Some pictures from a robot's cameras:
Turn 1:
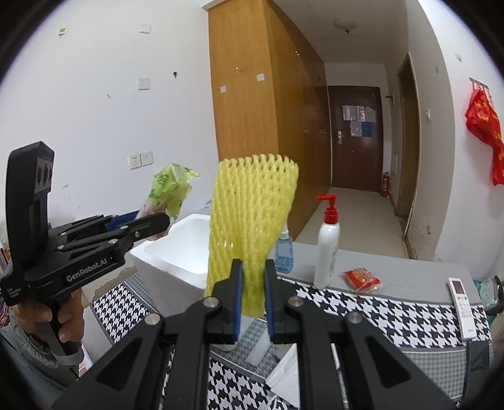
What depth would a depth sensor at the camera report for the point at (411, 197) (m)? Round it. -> From the lens, the point at (411, 197) is about 2.0 m away.
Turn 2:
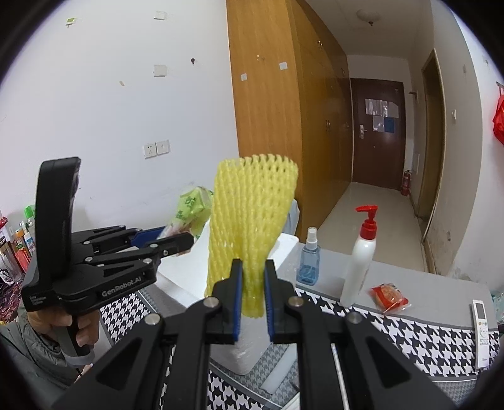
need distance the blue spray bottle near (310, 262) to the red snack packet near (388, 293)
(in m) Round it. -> distance from the blue spray bottle near (310, 262) to the red snack packet near (388, 293) is roughly 0.2 m
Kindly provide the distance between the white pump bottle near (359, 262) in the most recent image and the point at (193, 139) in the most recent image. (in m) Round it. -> The estimated distance from the point at (193, 139) in the most recent image to the white pump bottle near (359, 262) in the most recent image is 1.3 m.
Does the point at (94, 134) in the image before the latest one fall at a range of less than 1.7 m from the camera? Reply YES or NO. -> YES
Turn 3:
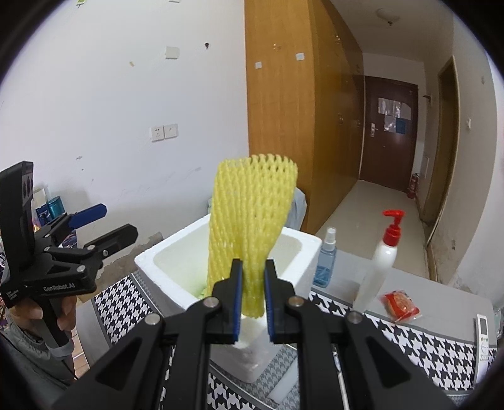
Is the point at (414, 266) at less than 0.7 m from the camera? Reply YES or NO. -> NO
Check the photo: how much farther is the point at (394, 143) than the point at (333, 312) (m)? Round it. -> The camera's distance to the point at (394, 143) is greater than its distance to the point at (333, 312) by 2.3 m.
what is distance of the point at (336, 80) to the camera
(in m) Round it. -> The depth at the point at (336, 80) is 1.3 m.
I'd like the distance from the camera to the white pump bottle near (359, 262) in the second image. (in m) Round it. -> Along the camera's viewing axis, the white pump bottle near (359, 262) in the second image is 0.3 m out.
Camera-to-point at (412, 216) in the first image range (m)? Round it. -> The point at (412, 216) in the first image is at a depth of 1.5 m.
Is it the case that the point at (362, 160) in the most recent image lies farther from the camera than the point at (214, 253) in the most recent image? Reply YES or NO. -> YES
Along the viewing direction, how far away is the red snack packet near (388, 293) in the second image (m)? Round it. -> The range from the camera to the red snack packet near (388, 293) in the second image is 0.3 m.
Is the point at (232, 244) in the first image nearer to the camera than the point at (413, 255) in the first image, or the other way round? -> Checking the point at (413, 255) in the first image against the point at (232, 244) in the first image, the one with less depth is the point at (232, 244) in the first image.
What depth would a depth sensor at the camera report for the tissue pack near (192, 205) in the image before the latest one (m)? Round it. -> The tissue pack near (192, 205) in the image before the latest one is at a depth of 0.2 m.
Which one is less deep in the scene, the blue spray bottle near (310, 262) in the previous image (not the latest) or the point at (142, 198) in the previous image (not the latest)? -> Of the blue spray bottle near (310, 262) in the previous image (not the latest) and the point at (142, 198) in the previous image (not the latest), the camera is closer to the blue spray bottle near (310, 262) in the previous image (not the latest).
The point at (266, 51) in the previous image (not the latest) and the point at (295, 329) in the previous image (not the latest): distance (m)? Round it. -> Measured point to point, the point at (266, 51) in the previous image (not the latest) and the point at (295, 329) in the previous image (not the latest) are 1.6 m apart.
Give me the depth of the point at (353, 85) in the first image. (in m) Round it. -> The estimated depth of the point at (353, 85) in the first image from the camera is 2.6 m.
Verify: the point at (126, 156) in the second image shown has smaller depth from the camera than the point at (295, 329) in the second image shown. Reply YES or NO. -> NO
